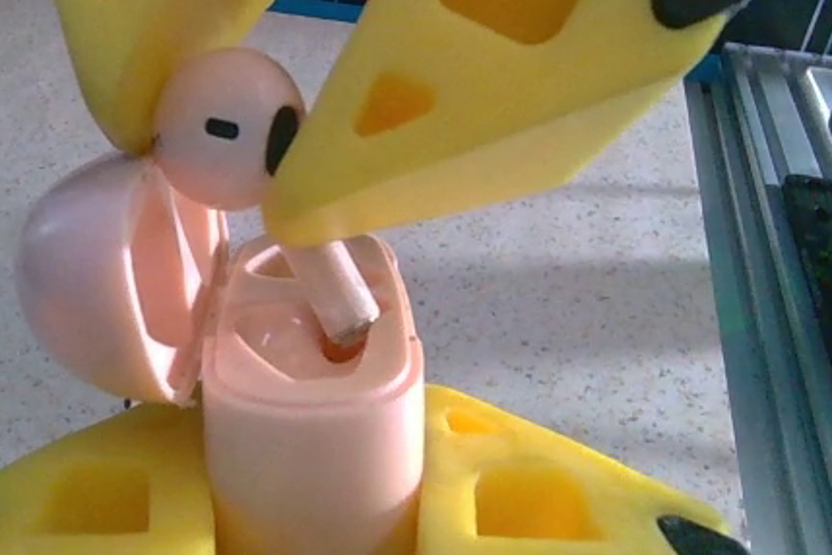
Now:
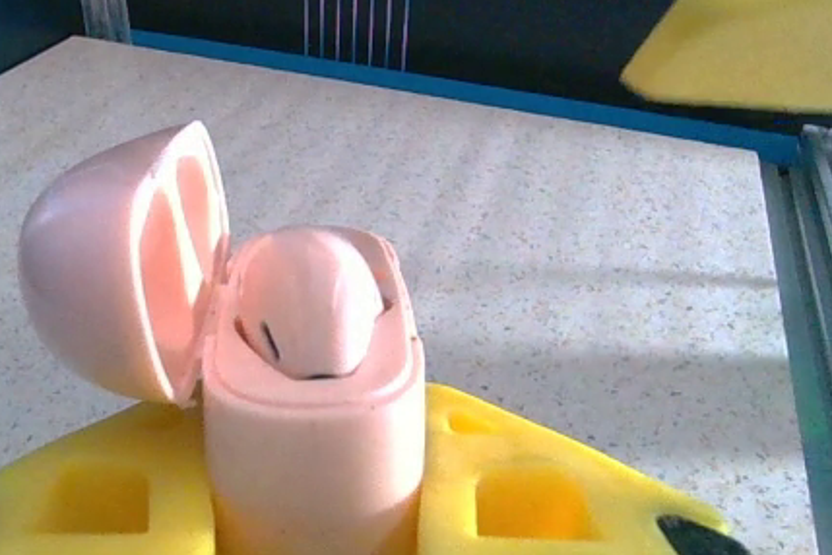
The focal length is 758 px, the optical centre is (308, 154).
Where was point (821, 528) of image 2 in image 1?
[736, 411]
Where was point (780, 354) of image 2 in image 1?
[701, 256]
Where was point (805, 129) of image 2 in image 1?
[727, 47]
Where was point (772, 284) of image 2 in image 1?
[695, 192]
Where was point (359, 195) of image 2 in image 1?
hidden
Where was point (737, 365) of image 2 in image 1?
[662, 269]
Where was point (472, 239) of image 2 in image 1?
hidden
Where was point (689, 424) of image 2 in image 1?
[617, 325]
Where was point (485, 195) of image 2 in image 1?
hidden
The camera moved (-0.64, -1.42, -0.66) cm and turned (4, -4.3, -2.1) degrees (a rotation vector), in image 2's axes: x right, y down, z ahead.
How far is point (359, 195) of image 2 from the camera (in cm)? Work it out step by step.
Same point in image 1: hidden, so can't triangulate
Estimated depth ≈ 57.2 cm
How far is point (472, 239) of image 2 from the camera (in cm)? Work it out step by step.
Same point in image 1: hidden, so can't triangulate
Estimated depth ≈ 52.2 cm
